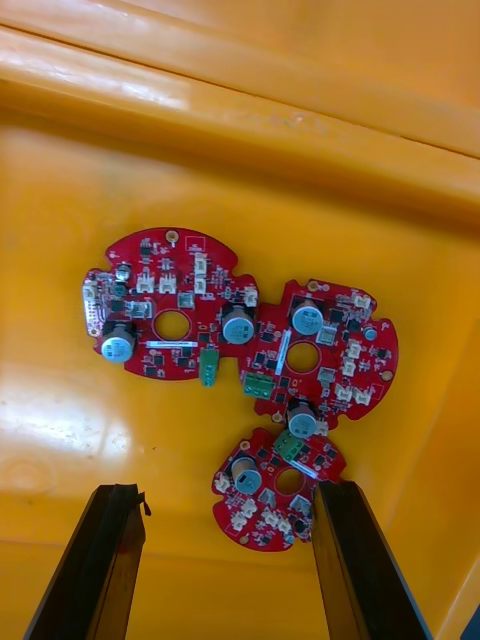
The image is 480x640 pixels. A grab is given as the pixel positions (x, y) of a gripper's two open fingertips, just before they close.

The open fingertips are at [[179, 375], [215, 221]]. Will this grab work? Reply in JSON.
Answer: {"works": true}

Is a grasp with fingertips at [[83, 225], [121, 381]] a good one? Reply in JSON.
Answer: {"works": true}

